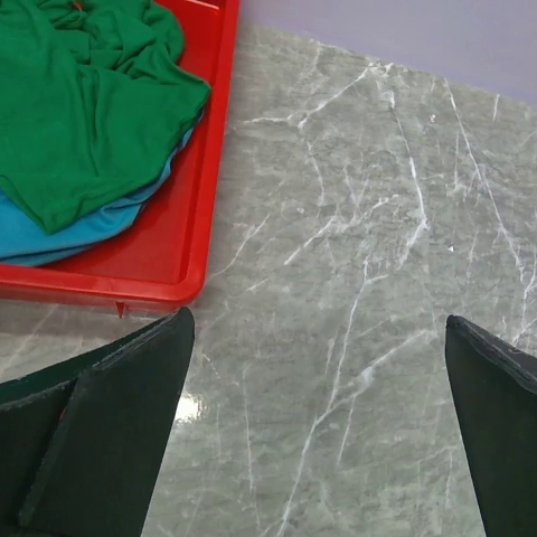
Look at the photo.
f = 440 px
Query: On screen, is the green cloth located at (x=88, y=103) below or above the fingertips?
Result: Above.
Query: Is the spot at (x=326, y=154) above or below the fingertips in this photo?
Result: Above.
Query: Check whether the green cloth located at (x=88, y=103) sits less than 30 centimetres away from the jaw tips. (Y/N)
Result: N.
